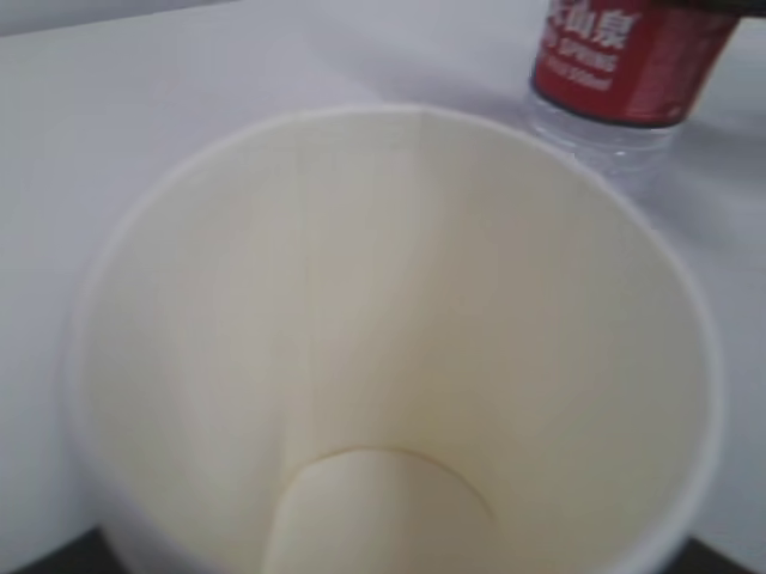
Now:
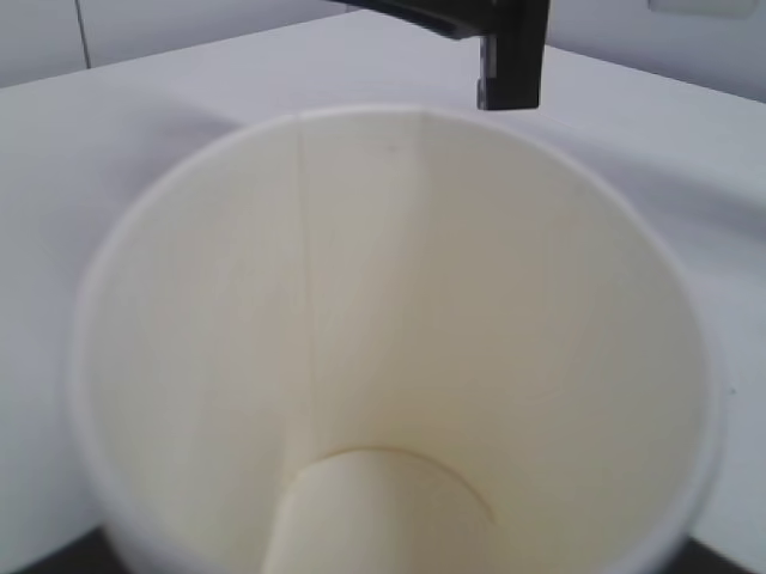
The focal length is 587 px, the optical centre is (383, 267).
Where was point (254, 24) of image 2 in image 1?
out of view
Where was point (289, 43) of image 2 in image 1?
out of view
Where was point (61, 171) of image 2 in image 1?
[372, 62]
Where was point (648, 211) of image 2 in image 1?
out of view
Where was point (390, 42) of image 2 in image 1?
out of view
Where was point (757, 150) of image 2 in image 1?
out of view
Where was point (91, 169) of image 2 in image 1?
[395, 63]
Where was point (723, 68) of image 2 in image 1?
out of view
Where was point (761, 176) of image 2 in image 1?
out of view
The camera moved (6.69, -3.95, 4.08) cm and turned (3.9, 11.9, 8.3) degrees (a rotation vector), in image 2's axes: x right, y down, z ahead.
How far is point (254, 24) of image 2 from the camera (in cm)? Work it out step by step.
In image 1: out of view, so can't triangulate
Depth by eye ≈ 54.0 cm
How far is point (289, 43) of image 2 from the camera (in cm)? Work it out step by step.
In image 1: out of view, so can't triangulate
Depth by eye ≈ 51.7 cm
